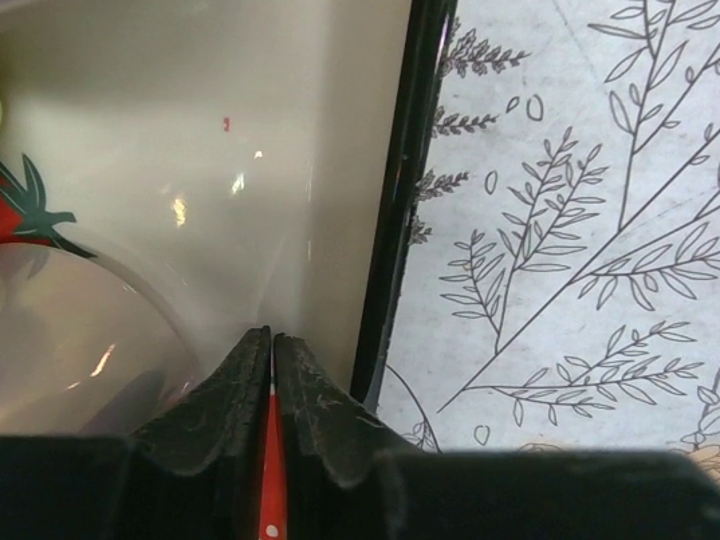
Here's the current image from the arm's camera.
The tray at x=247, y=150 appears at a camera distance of 12.6 centimetres.
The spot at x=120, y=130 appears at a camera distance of 12.7 centimetres.
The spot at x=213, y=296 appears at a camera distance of 14.5 centimetres.
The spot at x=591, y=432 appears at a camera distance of 15.6 centimetres.
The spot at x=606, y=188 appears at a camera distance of 12.5 centimetres.
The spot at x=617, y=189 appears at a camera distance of 12.5 centimetres.
